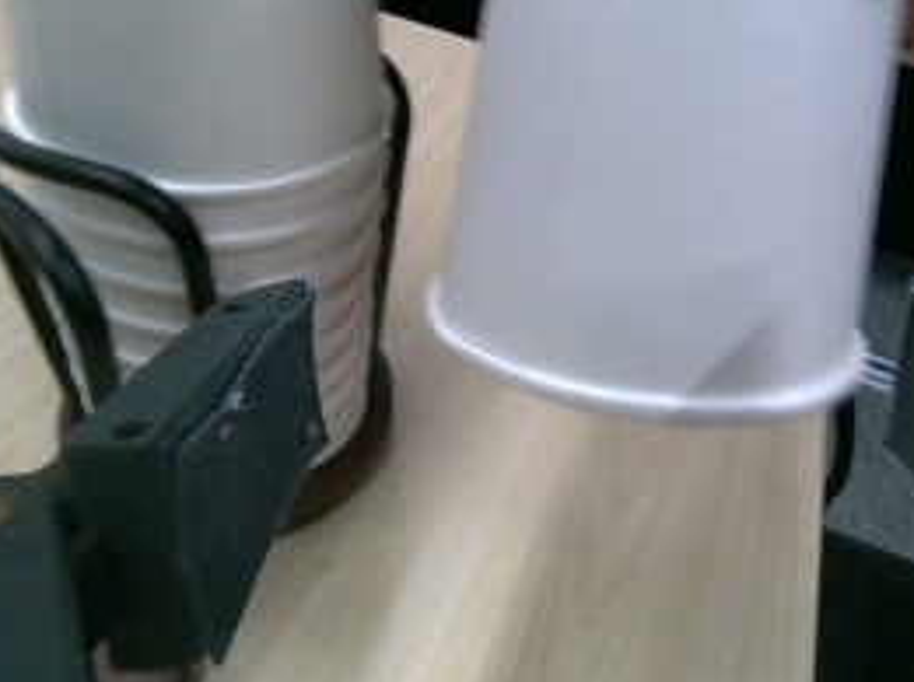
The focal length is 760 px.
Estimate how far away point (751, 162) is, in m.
0.108
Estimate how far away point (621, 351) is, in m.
0.114
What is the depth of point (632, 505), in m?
0.271
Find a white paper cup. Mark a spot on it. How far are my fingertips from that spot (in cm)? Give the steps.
Where the fingertips would meet: pixel (597, 323), depth ≈ 11.4 cm
White paper cup: pixel (649, 288), depth ≈ 11.2 cm
Forward = object depth - fingertip depth = 11.2 - 11.4 = -0.2 cm
Right of the fingertips ≈ 0.8 cm
Down from the fingertips ≈ -0.5 cm
Distance = sqrt(forward^2 + right^2 + down^2) = sqrt((-0.2)^2 + 0.8^2 + (-0.5)^2) = 1.0 cm
